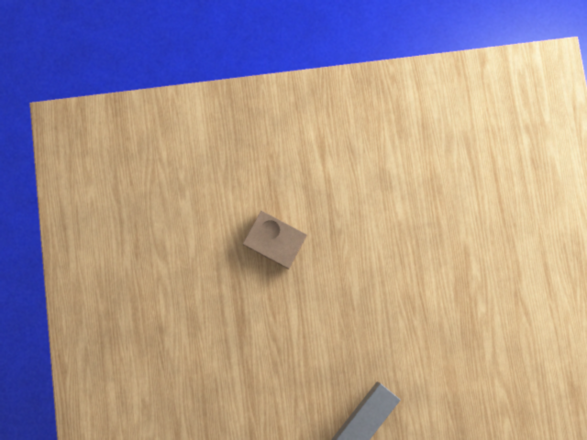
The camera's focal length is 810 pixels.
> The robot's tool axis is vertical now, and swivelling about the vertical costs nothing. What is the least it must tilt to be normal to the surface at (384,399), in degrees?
0°.
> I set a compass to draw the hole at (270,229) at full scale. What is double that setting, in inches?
1.1 in.
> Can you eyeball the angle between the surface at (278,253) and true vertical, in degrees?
90°.
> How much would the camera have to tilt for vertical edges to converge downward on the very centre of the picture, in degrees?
8°.
